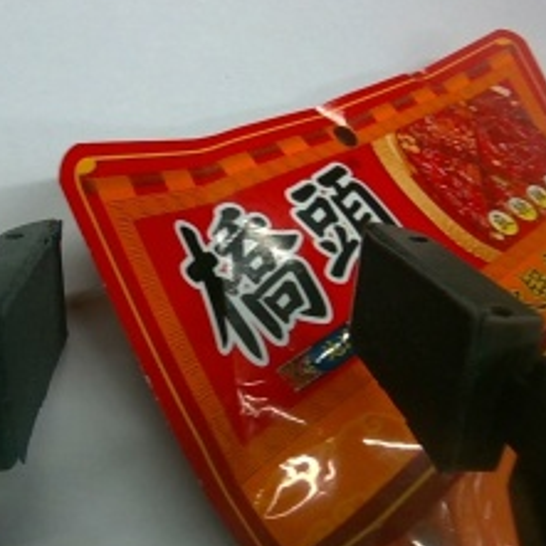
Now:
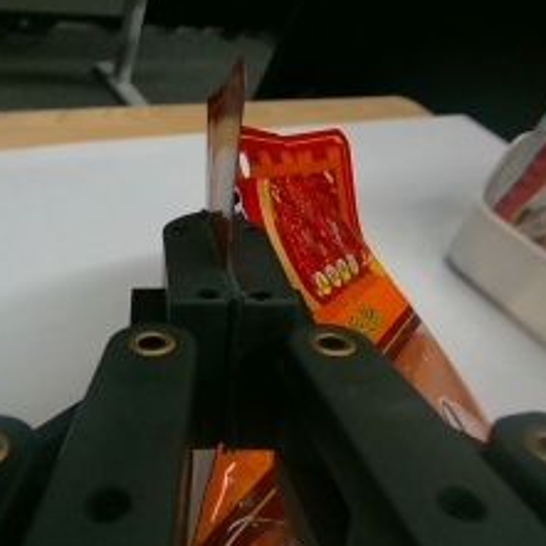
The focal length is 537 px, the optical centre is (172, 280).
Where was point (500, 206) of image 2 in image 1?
out of view
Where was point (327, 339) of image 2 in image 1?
on the gripper
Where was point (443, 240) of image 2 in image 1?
out of view
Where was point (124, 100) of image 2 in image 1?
out of view
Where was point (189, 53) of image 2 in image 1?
out of view
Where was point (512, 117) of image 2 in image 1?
out of view
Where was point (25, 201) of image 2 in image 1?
out of view
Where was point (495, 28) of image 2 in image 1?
out of view
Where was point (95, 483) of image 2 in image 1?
on the gripper
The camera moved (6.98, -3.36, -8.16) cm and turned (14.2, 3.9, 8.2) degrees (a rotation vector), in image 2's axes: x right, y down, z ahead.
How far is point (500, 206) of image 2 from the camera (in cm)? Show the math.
Match in image 1: out of view, so can't triangulate
Depth ~ 33.2 cm
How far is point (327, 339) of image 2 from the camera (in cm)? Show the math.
Match in image 1: it moves with the camera, so can't triangulate
Depth ~ 8.2 cm
